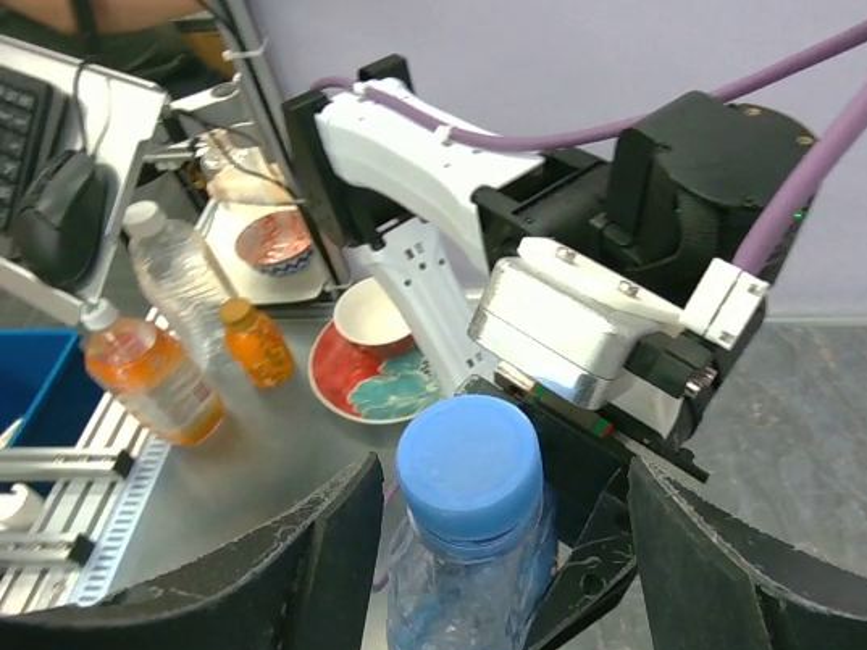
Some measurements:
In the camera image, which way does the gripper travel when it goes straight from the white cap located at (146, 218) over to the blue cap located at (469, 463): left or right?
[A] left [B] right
[B] right

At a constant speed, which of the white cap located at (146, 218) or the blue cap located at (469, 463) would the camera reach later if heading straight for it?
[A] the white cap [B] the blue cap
[A] the white cap

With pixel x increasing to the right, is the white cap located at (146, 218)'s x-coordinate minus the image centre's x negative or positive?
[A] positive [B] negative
[B] negative

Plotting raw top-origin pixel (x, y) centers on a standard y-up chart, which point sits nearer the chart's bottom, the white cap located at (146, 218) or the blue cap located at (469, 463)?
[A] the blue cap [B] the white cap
[B] the white cap

